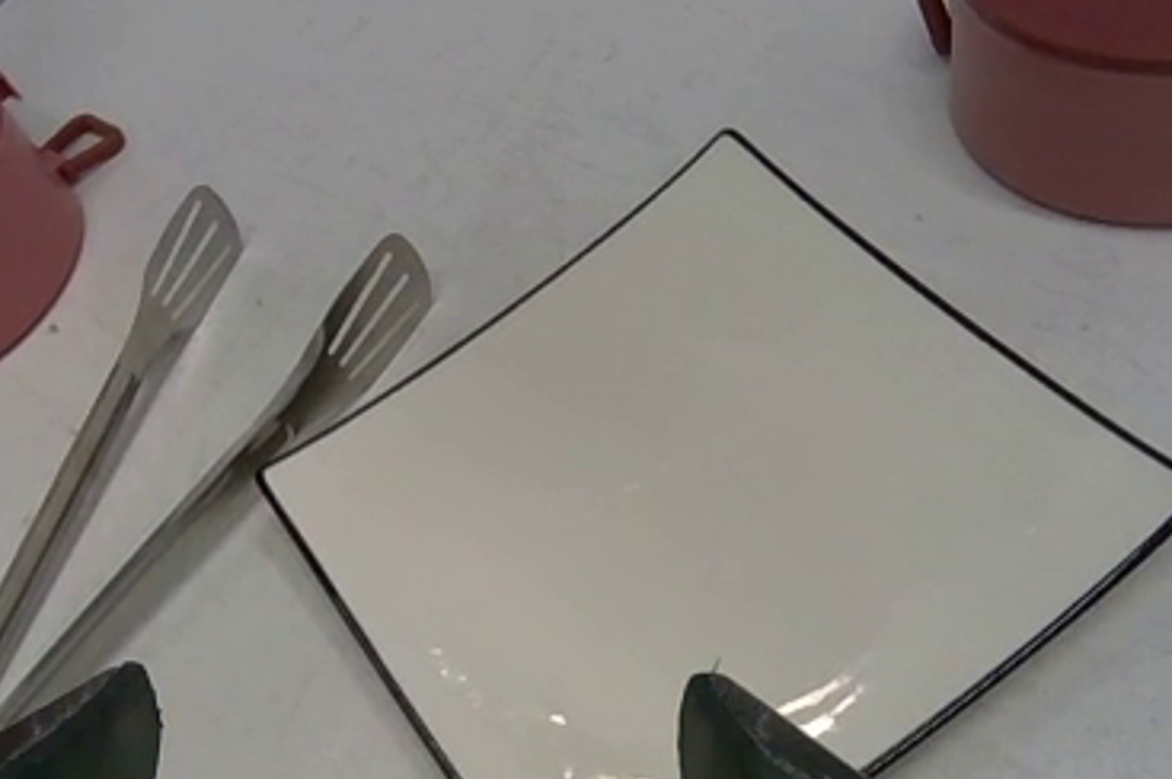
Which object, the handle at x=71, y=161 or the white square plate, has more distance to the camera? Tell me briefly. The handle is farther.
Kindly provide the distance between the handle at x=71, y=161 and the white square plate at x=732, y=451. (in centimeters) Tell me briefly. Approximately 38.8 cm.
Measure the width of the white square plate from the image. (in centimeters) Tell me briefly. The white square plate: about 21.2 cm.
